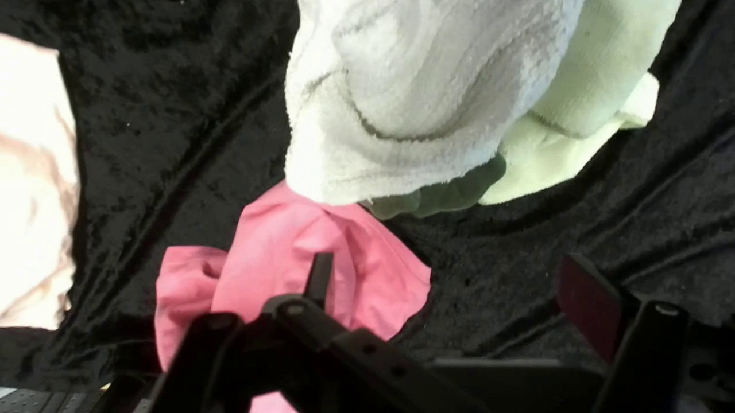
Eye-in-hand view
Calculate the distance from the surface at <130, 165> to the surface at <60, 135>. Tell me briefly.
Measured in 3D, the distance from the surface at <130, 165> to the surface at <60, 135> is 4.9 cm.

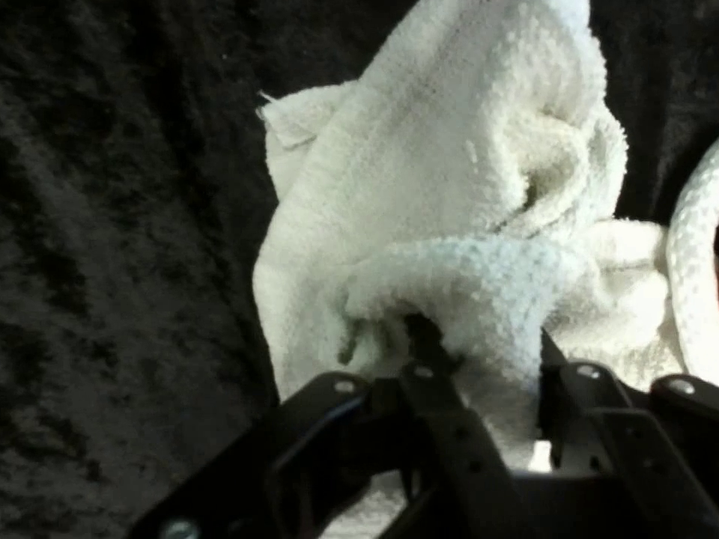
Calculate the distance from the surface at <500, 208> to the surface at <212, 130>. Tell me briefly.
Measured in 3D, the distance from the surface at <500, 208> to the surface at <212, 130> is 8.9 cm.

